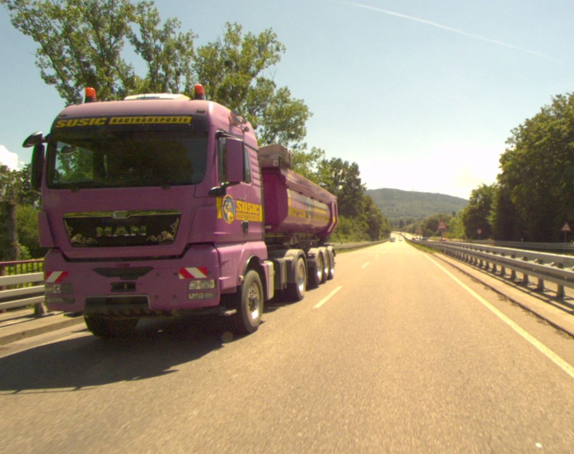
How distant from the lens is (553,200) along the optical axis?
130ft

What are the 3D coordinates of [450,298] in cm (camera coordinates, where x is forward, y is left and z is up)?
(1075, -428, -188)

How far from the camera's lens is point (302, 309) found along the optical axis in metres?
10.5

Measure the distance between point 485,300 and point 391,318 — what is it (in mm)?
3294

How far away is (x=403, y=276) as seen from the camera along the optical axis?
16.3 meters

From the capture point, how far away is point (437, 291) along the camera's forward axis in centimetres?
1227

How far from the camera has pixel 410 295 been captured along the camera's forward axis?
38.6 feet

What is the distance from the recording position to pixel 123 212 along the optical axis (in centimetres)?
662

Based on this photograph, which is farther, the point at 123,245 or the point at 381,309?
the point at 381,309

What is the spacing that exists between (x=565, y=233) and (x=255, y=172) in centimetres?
3839

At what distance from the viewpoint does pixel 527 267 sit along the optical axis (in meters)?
10.6

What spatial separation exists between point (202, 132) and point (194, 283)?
6.76 ft

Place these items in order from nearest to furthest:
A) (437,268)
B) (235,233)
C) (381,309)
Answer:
(235,233)
(381,309)
(437,268)

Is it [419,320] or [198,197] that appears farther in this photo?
[198,197]

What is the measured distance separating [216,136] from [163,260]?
1.86 meters

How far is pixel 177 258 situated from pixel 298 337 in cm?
241

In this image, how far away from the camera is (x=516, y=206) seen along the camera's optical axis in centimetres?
5704

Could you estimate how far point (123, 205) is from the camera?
6609mm

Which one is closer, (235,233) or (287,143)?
(235,233)

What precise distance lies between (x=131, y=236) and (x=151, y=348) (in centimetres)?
207

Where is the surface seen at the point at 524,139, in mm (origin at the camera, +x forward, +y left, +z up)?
(45846, -27262, 10136)

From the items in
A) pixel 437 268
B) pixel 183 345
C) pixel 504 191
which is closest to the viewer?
pixel 183 345

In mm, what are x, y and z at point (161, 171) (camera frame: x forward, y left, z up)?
(8850, 2087, 989)
